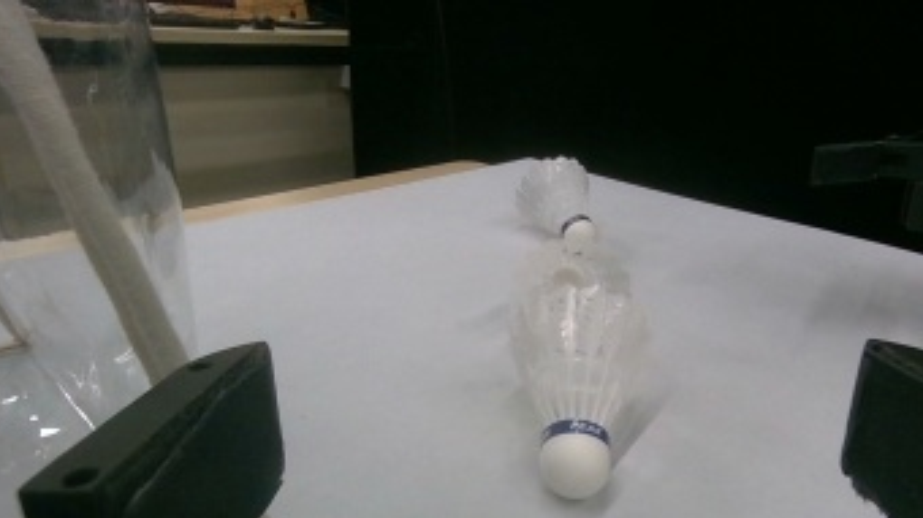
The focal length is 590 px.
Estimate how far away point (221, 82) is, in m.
1.280
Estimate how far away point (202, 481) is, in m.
0.068
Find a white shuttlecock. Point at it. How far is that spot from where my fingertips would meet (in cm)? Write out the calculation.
Where the fingertips would meet: pixel (550, 364), depth: about 11.4 cm
White shuttlecock: pixel (552, 185), depth: about 46.1 cm
Ahead = object depth - fingertip depth = 46.1 - 11.4 = 34.7 cm
Right of the fingertips: about 3.1 cm
Down from the fingertips: about -11.7 cm
Distance = sqrt(ahead^2 + right^2 + down^2) = sqrt(34.7^2 + 3.1^2 + (-11.7)^2) = 36.8 cm
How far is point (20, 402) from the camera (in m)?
0.243
